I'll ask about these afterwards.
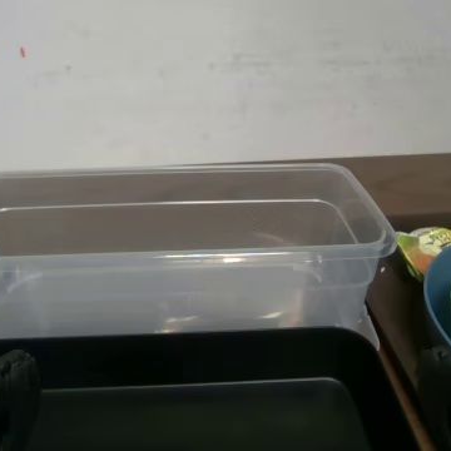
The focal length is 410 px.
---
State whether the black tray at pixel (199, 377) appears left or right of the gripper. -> left
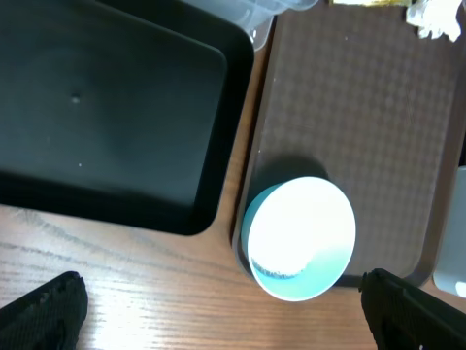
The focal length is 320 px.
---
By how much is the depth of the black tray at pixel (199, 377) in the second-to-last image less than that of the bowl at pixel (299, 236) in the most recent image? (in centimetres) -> 6
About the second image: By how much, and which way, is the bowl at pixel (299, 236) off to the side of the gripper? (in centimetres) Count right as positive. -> 8
